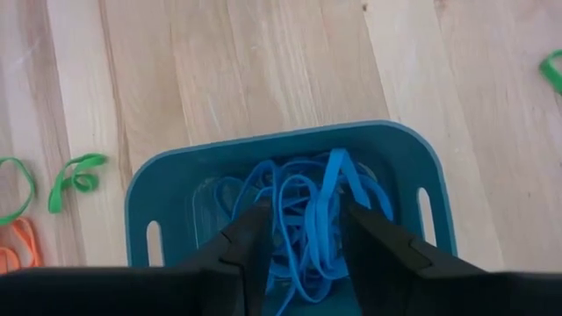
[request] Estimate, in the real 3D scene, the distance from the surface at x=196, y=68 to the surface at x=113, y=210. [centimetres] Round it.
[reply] Around 12 cm, point to point.
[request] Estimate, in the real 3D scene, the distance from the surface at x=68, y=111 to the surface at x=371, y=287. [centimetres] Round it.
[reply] Around 25 cm, point to point.
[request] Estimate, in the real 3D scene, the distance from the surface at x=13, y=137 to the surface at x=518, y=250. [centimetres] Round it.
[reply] Around 37 cm, point to point.
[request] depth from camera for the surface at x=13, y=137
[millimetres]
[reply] Somewhere near 220 mm.
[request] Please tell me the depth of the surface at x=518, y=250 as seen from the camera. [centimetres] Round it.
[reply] That's 18 cm.
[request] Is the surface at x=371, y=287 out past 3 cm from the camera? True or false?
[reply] true
